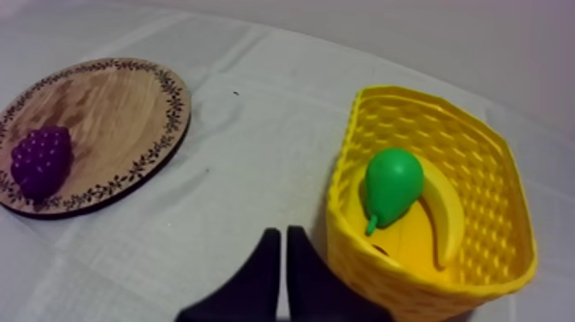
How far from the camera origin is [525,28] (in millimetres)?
477

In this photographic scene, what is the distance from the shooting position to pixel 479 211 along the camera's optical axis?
311 mm

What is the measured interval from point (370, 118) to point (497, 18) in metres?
0.395

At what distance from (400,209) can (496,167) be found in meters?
0.119

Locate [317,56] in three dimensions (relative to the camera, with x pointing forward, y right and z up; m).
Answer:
(0.568, 0.035, 0.188)

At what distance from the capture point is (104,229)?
27.5cm

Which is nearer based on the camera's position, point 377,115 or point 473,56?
point 377,115

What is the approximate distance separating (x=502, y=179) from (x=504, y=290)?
0.154 metres

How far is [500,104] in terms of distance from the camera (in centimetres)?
58.4

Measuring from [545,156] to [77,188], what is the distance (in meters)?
0.716

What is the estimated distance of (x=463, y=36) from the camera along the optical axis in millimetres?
537

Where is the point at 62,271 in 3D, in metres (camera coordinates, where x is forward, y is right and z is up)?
(0.234, -0.212, -0.099)

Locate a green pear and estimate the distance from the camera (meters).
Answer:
(393,183), 0.309 meters

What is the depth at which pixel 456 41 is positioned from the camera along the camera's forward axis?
0.547 metres

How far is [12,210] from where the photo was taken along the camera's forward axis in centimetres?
25.7

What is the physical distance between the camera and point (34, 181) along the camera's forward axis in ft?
0.819

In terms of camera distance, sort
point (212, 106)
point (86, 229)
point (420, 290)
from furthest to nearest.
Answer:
point (212, 106) → point (86, 229) → point (420, 290)

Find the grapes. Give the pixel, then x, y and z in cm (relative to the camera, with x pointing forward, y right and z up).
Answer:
(39,160), at (25.5, -25.2, 0.2)

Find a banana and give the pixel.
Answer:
(446, 218)

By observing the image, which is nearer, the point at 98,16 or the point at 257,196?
the point at 257,196
